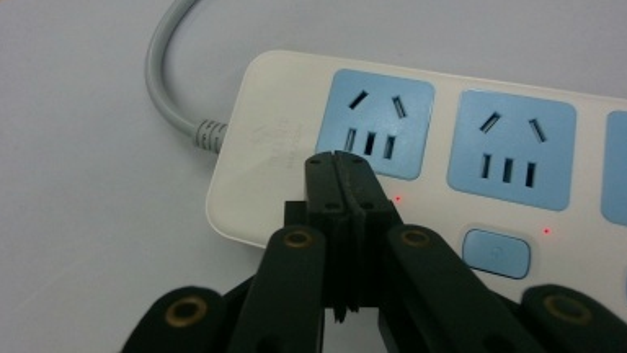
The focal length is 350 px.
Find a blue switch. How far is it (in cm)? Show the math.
Position in the image: (497, 254)
Opposite edges: (492, 272), (501, 234)
Apparent size = √((501 − 492)² + (272 − 234)²) = 39 px
True size ≈ 1.1 cm
Distance = focal length × true size / apparent size = 350 × 1.1 / 39 = 9.9 cm
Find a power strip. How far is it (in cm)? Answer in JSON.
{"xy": [510, 162], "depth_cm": 10.7}
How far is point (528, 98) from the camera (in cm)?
11.0
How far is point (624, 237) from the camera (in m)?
0.097
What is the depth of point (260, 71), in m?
0.130
